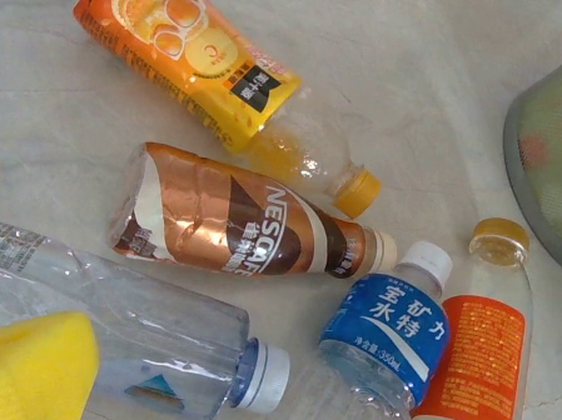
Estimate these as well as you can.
> Looking at this image, is the blue-labelled bottle at pixel (348, 375) placed to the right or the left of the orange juice bottle at pixel (139, 6)?
right
> Holding the camera still, in which sideways direction must the orange-label bottle at pixel (476, 380) be moved to be centred in the image?
left
> Does the orange juice bottle at pixel (139, 6) need to move down or up in the image so that it reaches the orange-label bottle at pixel (476, 380)?
down
> Which vertical direction in image space increases the gripper's clearance from the blue-labelled bottle at pixel (348, 375)?
up
